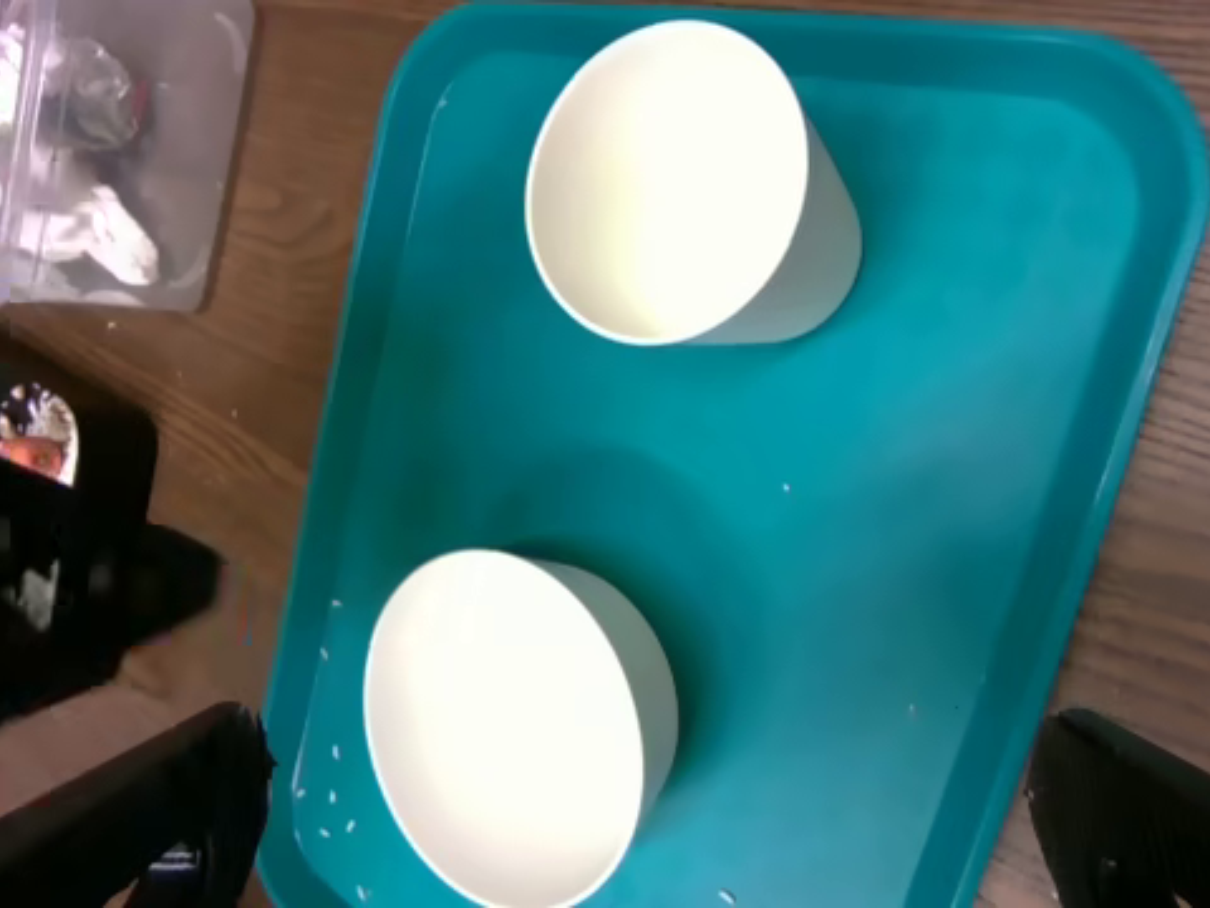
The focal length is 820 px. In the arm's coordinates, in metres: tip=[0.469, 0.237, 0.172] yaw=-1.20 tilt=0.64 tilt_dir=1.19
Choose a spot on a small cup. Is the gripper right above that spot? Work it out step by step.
Small cup: at (691, 215)
Going straight down, the gripper lands at: (924, 564)
Gap right in the picture ~ -0.039 m
Gap up in the picture ~ 0.089 m
Picture right, in the arm's axes = (cos(yaw), sin(yaw)) = (cos(-1.20), sin(-1.20)) = (0.362, -0.932)
Picture up, in the arm's axes = (-sin(yaw), cos(yaw)) = (0.932, 0.362)
Move = gap right * picture right + gap up * picture up = -0.039 * (0.362, -0.932) + 0.089 * (0.932, 0.362) = (0.069, 0.069) m
Target = tip + move = (0.469, 0.237) + (0.069, 0.069) = (0.538, 0.306) m
Distance to move = sqrt(0.069**2 + 0.069**2) = 0.098 m
Lined up (within 0.02 m)? 0.098 >= 0.02, so no
